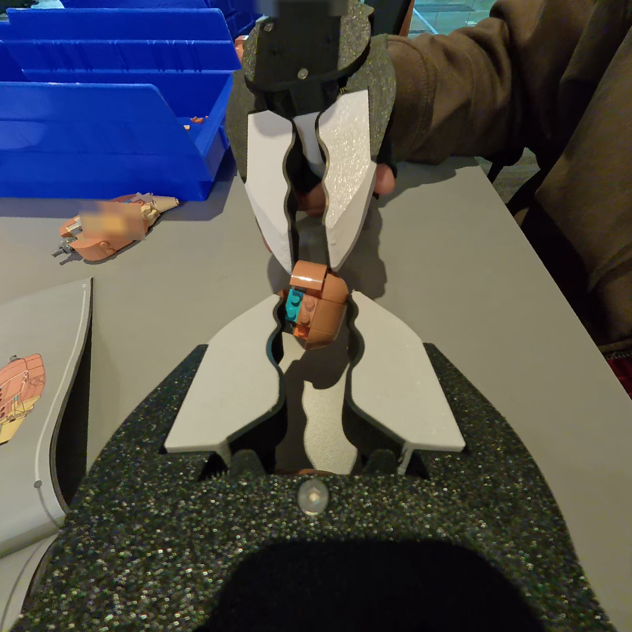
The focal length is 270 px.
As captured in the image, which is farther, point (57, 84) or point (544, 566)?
point (57, 84)

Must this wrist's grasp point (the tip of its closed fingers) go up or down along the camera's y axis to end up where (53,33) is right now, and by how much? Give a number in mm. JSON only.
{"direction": "up", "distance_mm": 325}

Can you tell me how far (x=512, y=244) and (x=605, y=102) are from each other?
0.105 m

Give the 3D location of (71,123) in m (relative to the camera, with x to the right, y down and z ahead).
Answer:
(-0.196, -0.155, 0.213)

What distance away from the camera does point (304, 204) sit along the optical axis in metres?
0.198

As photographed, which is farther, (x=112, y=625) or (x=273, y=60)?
(x=273, y=60)

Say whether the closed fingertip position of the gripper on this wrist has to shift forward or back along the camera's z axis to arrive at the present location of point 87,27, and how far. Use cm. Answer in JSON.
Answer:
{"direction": "forward", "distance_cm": 16.4}

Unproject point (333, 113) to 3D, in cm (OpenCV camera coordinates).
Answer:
(0.9, -10.6, 13.8)

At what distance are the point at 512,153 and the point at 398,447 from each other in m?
0.418

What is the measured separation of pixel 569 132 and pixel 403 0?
0.692m

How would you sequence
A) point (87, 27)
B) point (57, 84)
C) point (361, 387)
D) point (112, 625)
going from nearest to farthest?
1. point (112, 625)
2. point (361, 387)
3. point (57, 84)
4. point (87, 27)

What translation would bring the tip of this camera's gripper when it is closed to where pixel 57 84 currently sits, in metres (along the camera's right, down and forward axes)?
(-0.183, -0.156, 0.045)

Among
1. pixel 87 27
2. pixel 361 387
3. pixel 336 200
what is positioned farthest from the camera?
pixel 87 27

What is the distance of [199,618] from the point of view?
0.037 metres

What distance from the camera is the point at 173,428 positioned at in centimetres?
6.6

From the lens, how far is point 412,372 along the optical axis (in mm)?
82

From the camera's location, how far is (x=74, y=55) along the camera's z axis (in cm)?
32.6

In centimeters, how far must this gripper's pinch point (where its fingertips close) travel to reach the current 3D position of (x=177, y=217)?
20.8

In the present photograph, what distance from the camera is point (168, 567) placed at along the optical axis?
4.2cm

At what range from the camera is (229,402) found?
0.239 feet

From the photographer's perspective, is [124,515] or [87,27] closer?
[124,515]

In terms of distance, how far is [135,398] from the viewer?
17.4 centimetres

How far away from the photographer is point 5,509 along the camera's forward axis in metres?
0.125

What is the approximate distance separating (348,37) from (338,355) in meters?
0.181

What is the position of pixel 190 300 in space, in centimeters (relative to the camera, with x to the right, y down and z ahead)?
(-10.2, -1.3, 21.5)

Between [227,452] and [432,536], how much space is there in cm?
4.5

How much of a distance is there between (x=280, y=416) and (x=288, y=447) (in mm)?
100
